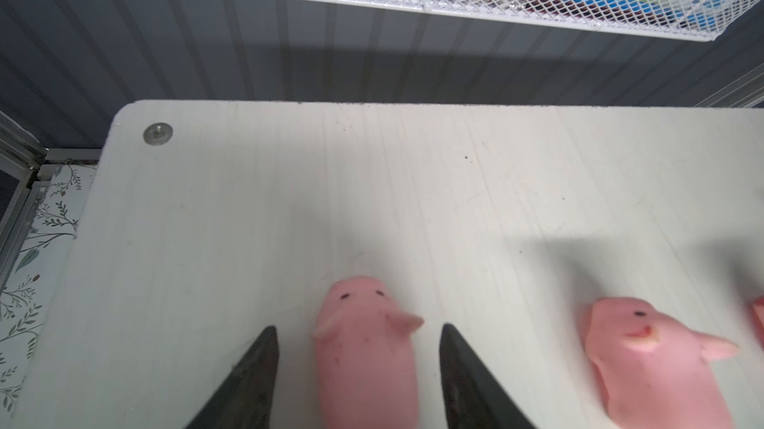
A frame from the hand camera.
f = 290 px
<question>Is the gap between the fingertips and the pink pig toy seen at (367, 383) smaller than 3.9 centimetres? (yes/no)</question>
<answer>yes</answer>
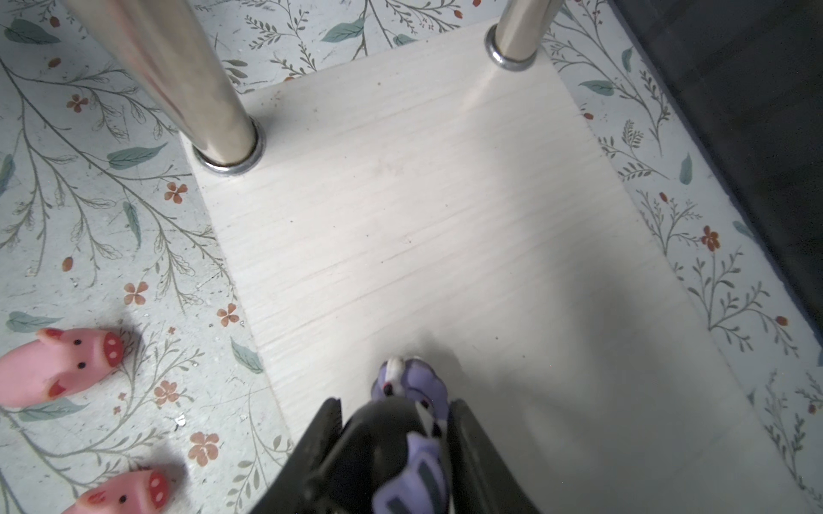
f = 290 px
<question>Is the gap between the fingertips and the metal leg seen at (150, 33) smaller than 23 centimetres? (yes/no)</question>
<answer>yes</answer>
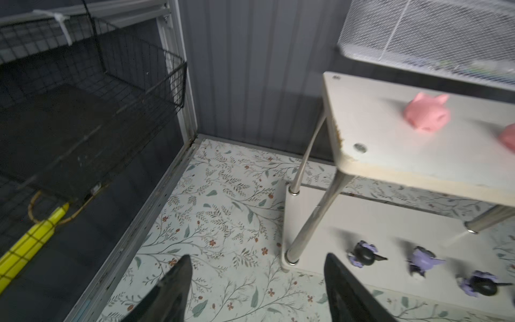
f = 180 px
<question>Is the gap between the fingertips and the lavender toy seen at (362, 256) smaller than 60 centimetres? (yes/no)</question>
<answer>yes</answer>
